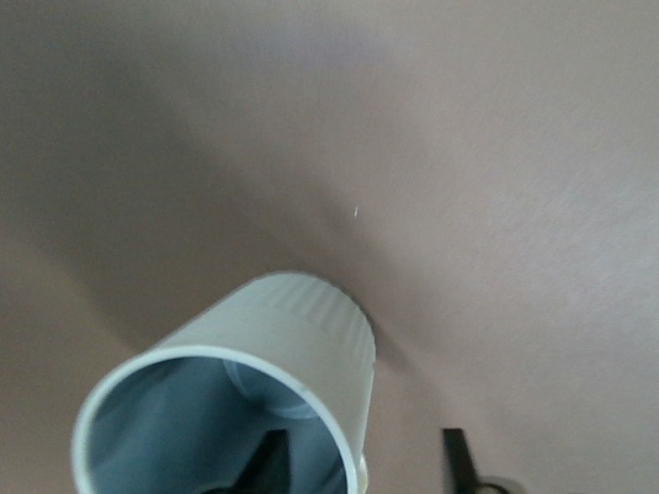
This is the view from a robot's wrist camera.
| gripper move toward the cup at (265, 362) (inches; positive means left and up and forward) | 1.0, 1.5, -1.0 |
